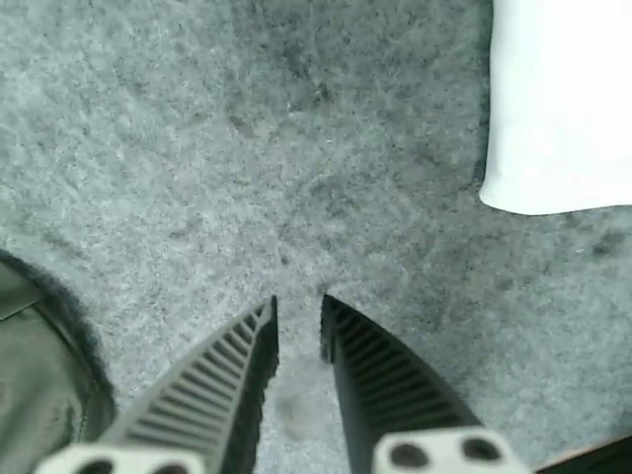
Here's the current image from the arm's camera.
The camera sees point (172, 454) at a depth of 7.3 cm.
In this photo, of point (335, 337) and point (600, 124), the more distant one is point (600, 124).
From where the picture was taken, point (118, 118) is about 18.4 cm away.
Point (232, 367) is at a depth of 9.8 cm.
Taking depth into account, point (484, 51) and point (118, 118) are 15.0 cm apart.
